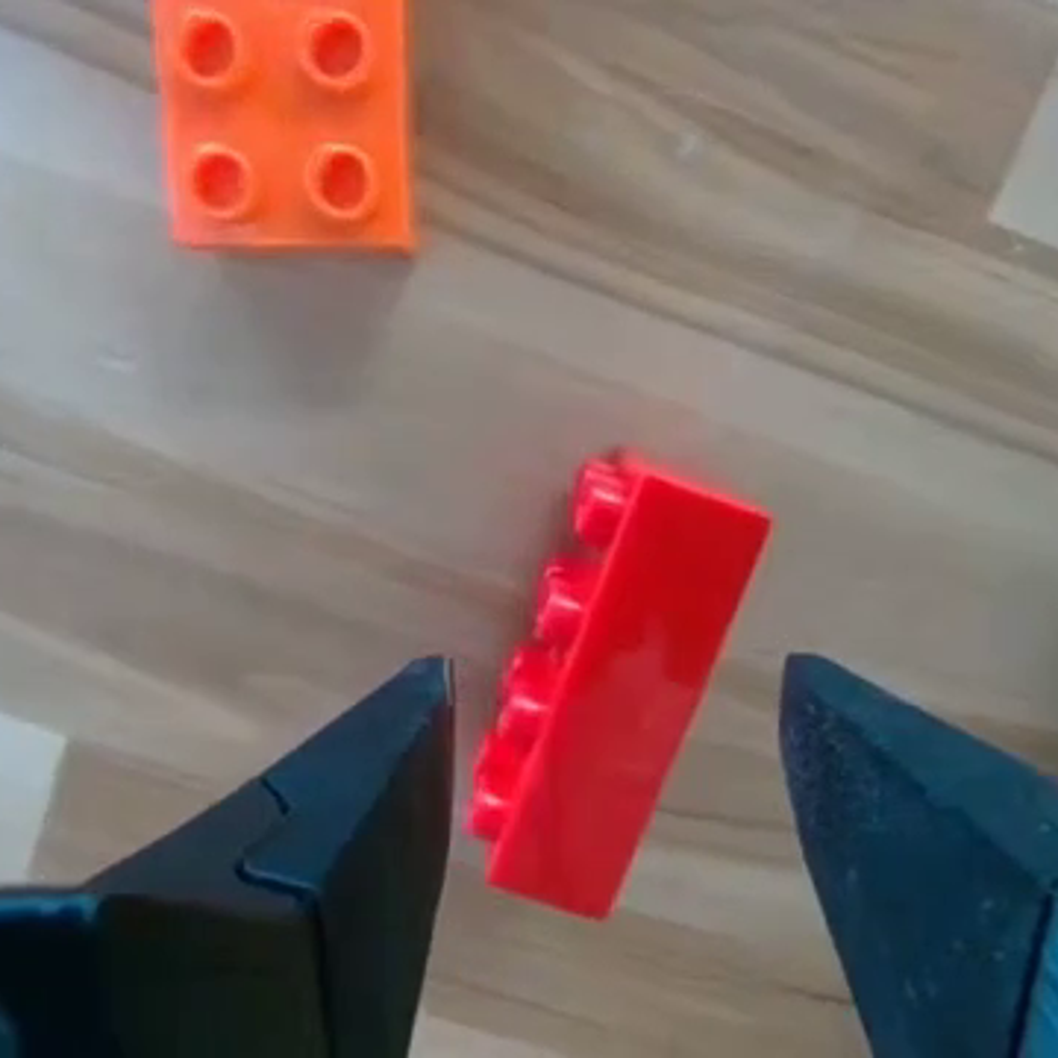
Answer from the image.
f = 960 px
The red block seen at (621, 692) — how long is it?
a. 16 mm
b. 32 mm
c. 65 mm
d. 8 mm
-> c
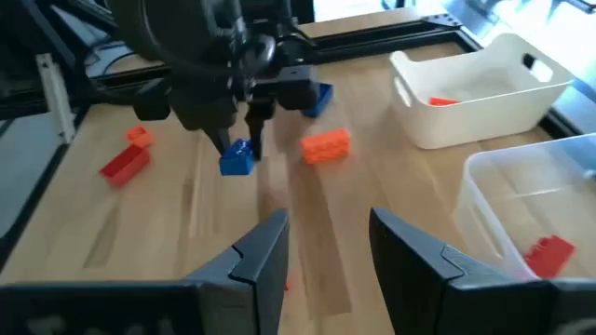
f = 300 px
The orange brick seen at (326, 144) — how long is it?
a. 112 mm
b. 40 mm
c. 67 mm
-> c
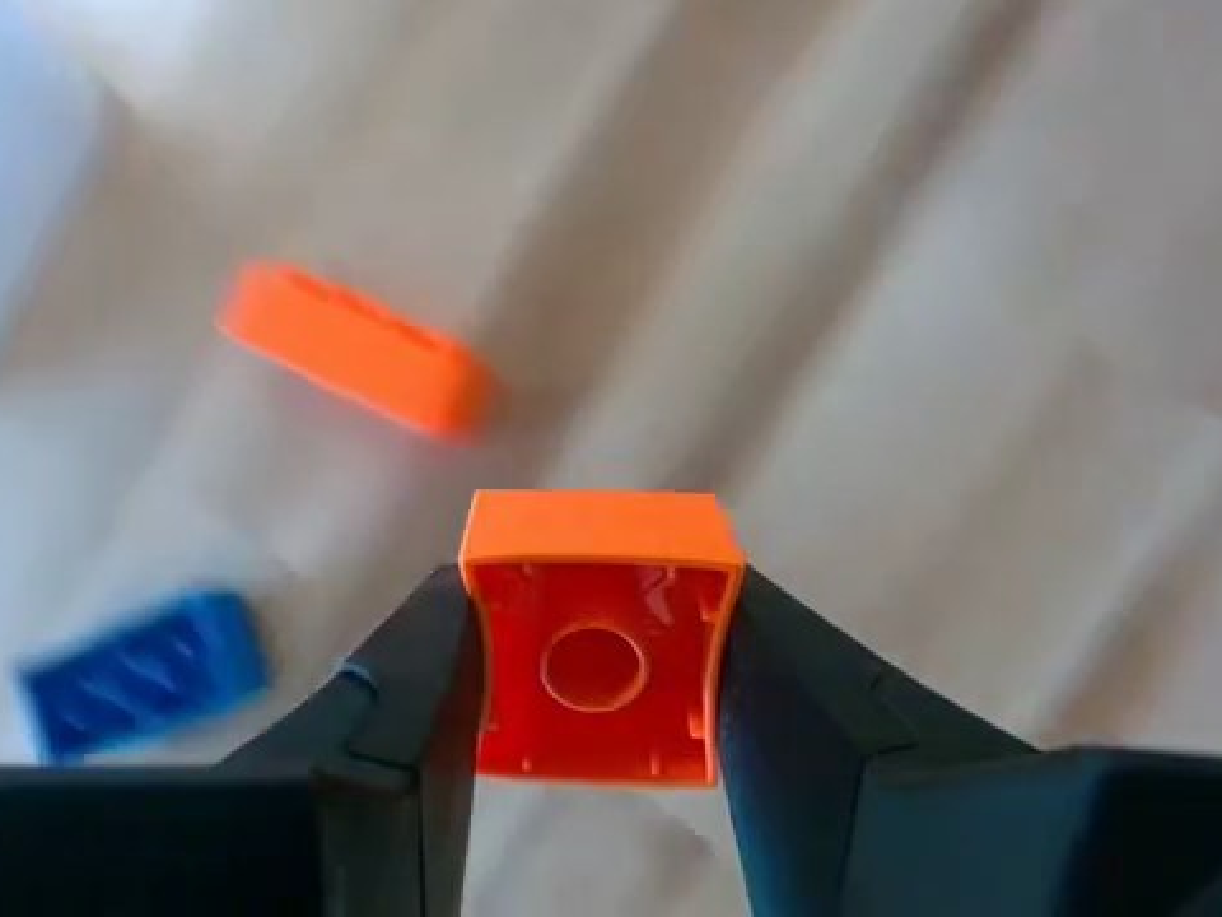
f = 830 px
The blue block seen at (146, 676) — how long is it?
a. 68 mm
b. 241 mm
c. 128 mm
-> a
